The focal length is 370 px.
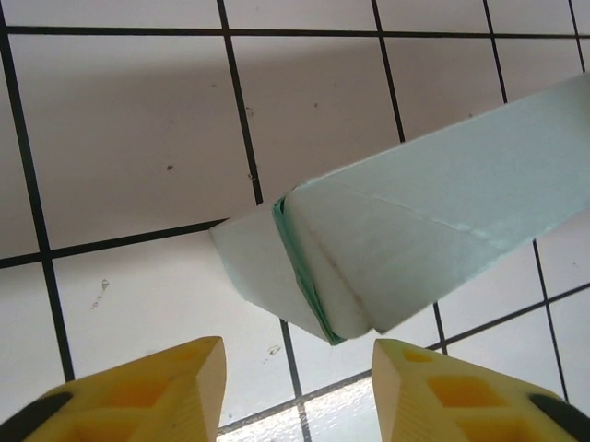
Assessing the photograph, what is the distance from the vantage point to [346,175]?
92 millimetres

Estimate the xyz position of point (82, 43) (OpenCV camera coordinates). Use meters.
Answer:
(-0.098, -0.084, 0.168)

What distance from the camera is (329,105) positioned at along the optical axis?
0.213 metres

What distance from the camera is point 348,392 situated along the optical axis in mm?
202

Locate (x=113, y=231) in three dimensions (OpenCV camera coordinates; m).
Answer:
(-0.083, 0.004, 0.167)

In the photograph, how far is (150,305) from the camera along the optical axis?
0.559ft

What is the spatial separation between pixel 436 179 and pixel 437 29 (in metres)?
0.201

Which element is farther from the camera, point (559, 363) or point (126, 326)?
point (559, 363)

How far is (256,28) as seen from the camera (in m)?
0.200

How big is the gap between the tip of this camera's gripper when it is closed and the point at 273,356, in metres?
0.102

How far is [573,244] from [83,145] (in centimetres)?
33.8

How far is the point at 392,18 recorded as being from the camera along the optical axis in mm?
234

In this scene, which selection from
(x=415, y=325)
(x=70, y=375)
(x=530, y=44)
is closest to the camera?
(x=70, y=375)

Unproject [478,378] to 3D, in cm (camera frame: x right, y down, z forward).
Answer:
(3.6, 3.0, 7.0)

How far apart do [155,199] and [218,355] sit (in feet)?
0.357

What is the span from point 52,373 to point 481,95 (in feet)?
0.991

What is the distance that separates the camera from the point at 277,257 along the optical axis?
0.350 feet

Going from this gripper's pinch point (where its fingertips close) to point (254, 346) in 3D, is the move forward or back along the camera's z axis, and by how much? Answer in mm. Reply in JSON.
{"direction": "forward", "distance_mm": 92}

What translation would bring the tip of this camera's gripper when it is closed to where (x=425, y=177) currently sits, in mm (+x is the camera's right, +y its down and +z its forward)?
(34, -47, 4)

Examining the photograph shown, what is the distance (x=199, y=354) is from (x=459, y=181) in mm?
80

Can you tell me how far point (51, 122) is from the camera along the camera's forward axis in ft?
0.529

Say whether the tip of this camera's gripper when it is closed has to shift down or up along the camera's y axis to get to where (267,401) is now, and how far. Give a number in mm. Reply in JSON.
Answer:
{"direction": "down", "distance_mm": 58}

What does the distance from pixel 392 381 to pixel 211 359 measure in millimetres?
39

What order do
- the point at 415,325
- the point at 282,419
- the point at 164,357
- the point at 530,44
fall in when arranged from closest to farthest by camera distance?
1. the point at 164,357
2. the point at 282,419
3. the point at 415,325
4. the point at 530,44

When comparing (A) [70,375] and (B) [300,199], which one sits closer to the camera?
(B) [300,199]

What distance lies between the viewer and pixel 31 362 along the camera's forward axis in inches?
5.98

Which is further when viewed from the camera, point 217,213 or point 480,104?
point 480,104
